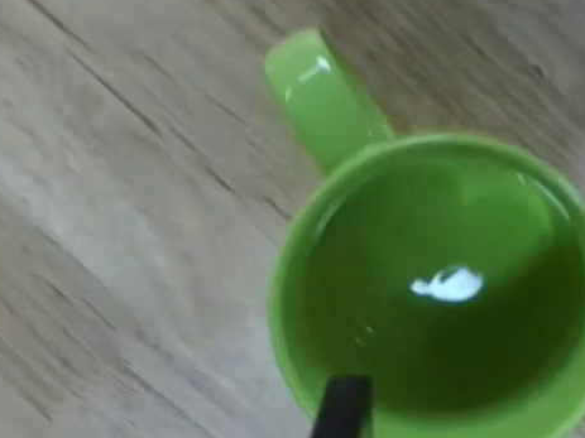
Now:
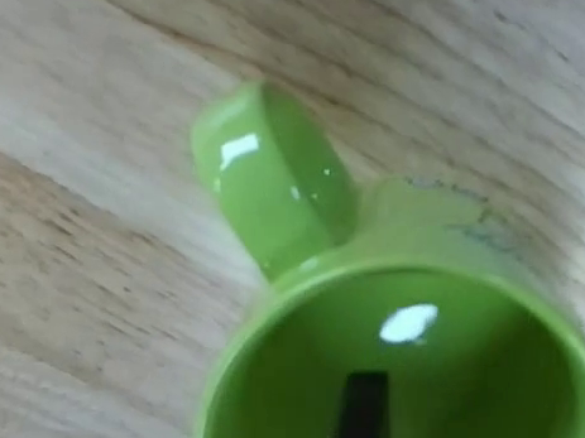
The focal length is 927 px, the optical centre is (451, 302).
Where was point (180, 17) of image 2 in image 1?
out of view
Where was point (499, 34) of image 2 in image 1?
out of view
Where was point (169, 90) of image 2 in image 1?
out of view
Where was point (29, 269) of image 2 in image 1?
out of view
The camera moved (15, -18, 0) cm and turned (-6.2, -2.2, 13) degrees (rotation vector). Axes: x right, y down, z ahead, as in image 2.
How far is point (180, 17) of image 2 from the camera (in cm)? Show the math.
In image 1: out of view, so can't triangulate
Estimated depth ≈ 24.4 cm
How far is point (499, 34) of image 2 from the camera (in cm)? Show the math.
In image 1: out of view, so can't triangulate
Estimated depth ≈ 24.9 cm
